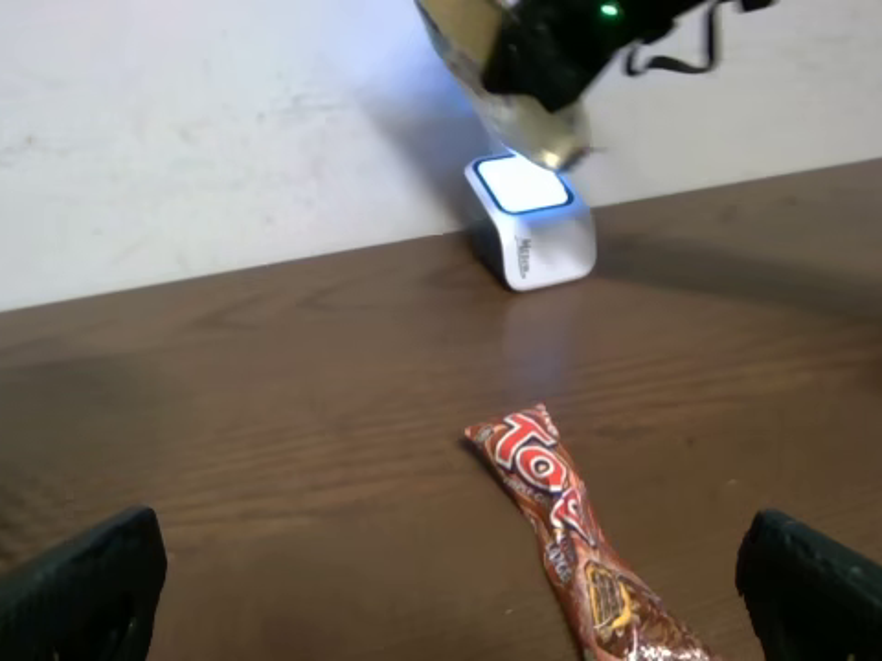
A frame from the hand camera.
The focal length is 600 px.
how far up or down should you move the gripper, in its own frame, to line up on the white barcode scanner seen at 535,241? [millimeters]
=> Down 78 mm
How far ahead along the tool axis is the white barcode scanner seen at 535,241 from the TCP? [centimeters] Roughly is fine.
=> 41 cm
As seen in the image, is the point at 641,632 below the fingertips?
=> Yes
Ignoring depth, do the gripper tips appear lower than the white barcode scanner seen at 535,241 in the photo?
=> Yes
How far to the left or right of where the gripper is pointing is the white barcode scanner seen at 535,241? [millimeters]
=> Right 72 mm
